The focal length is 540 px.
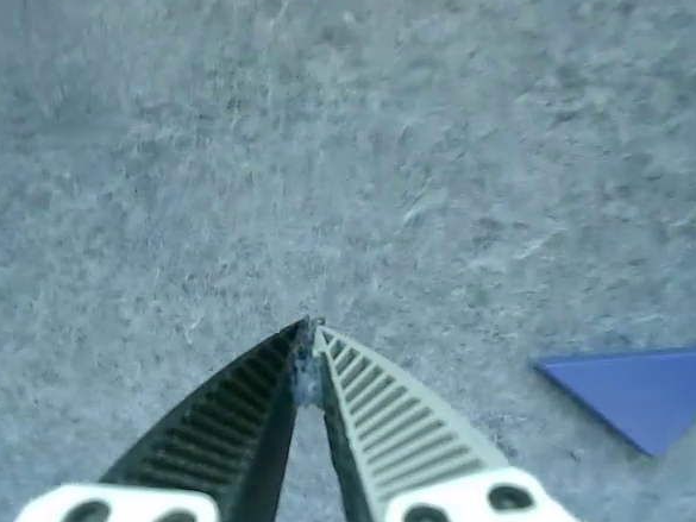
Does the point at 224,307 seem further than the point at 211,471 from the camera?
Yes

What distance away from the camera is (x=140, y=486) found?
3.04 inches

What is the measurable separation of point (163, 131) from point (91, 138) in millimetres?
28

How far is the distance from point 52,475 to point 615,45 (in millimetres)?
255

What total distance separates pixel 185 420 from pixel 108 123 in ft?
0.46

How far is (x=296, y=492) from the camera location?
0.649ft

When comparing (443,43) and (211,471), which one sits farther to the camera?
(443,43)

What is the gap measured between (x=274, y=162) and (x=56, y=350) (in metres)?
0.11

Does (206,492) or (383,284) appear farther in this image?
(383,284)

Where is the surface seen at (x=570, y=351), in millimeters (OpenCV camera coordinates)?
(76, 31, 185)

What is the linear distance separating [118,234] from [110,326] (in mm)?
35

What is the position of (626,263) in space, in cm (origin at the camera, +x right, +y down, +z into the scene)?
(9.3, 0.1, 18.2)

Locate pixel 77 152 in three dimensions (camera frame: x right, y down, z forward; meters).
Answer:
(-0.099, -0.040, 0.196)

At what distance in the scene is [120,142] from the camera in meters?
0.19

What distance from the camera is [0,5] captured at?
19.5cm

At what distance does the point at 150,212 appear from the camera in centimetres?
19.5

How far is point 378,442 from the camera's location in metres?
0.09

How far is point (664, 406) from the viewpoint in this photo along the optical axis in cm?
17.5

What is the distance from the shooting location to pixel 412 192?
18.6 centimetres

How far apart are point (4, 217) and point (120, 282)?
0.05 metres

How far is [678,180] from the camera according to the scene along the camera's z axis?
0.585ft
